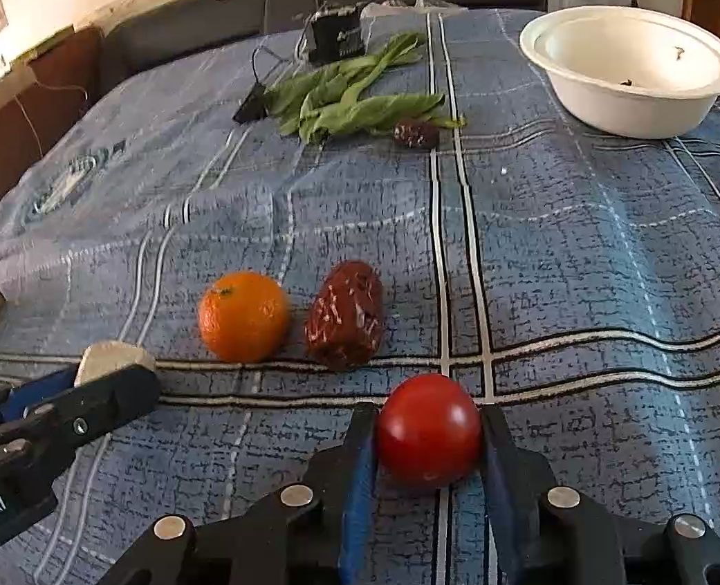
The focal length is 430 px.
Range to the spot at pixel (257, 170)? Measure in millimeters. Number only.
259
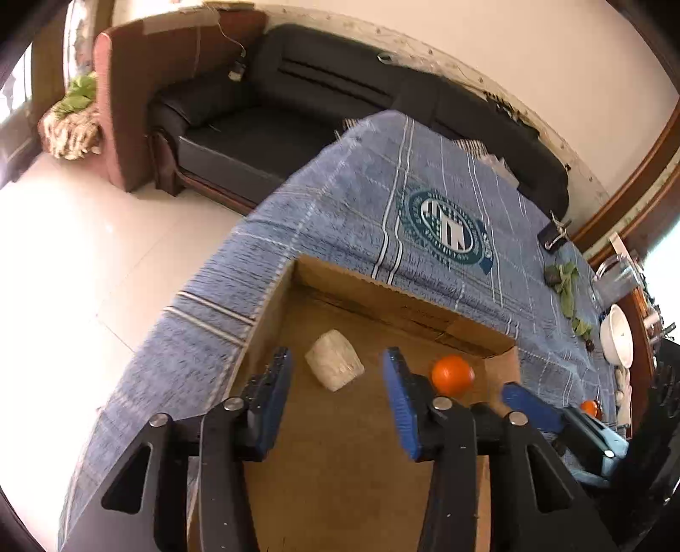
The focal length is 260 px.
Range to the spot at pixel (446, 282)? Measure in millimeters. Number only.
226
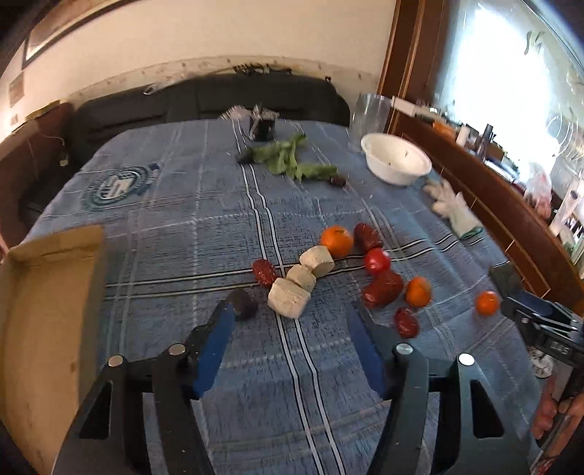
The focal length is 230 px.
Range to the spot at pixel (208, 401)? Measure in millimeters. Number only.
125
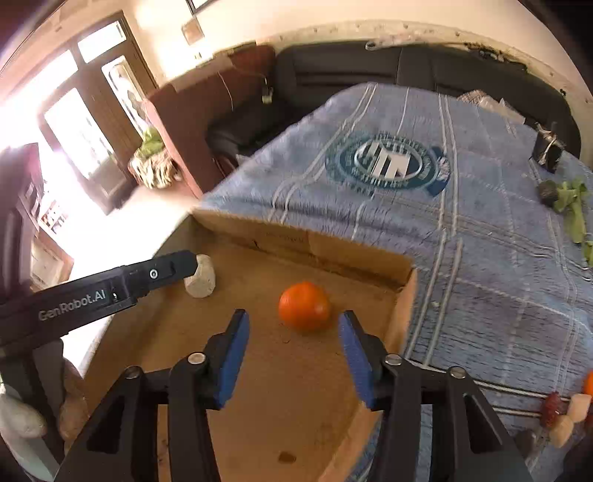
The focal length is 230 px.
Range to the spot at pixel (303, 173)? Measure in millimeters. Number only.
254
